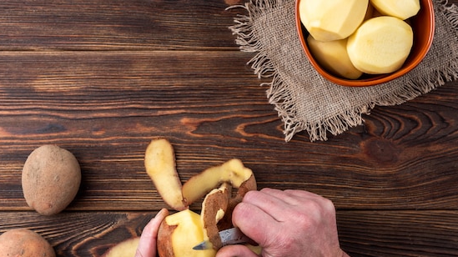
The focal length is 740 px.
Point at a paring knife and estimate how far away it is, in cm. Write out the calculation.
Pixel: (227, 239)
Opposite edges: (193, 247), (245, 235)
Size in the image = √((245 - 193)² + (247 - 235)²) = 53 px
True size ≈ 4.9 cm
Distance from the camera = focal length · true size / size in the image = 740 · 4.9 / 53 = 68.4 cm
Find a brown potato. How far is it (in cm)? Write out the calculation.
Pixel: (50, 179)
Opposite edges: (44, 214), (56, 145)
Size in the image = √((56 - 44)² + (214 - 145)²) = 70 px
True size ≈ 7.0 cm
Distance from the camera = focal length · true size / size in the image = 740 · 7.0 / 70 = 74.0 cm
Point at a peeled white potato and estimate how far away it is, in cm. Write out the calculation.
Pixel: (380, 45)
Opposite edges: (350, 59), (411, 30)
Size in the image = √((411 - 350)² + (59 - 30)²) = 68 px
True size ≈ 6.4 cm
Distance from the camera = focal length · true size / size in the image = 740 · 6.4 / 68 = 69.6 cm
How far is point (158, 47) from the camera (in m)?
0.784
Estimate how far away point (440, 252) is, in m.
0.785
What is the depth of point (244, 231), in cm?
66.3
